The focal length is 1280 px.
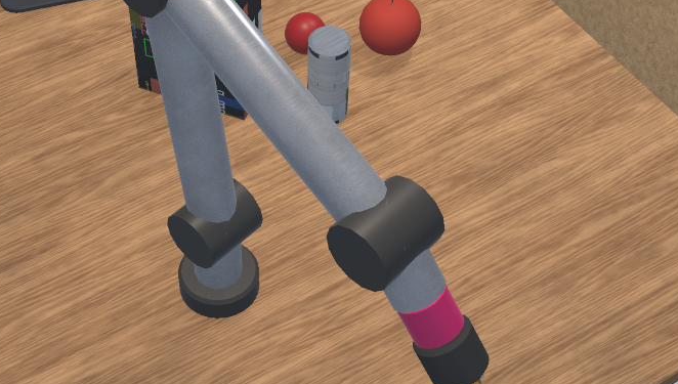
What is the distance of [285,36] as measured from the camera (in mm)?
1718

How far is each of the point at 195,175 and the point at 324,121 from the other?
240 mm

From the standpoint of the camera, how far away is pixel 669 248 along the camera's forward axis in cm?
155.0

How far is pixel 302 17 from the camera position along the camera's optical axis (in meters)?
1.70

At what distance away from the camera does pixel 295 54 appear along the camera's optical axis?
1.74 meters

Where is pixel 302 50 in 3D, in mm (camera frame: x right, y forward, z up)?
(-49, 1710, 189)

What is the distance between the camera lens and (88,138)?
1.63 m

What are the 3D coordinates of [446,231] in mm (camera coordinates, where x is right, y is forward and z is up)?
(130, 1554, -49)

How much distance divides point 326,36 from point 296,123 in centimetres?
48.4

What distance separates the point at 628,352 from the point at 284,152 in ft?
1.80

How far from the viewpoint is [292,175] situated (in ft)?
5.26

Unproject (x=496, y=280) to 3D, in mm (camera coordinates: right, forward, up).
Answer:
(186, 1512, -104)

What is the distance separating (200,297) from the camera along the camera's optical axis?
144.0 centimetres

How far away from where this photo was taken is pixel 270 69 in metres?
1.11

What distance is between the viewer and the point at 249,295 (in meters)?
1.46
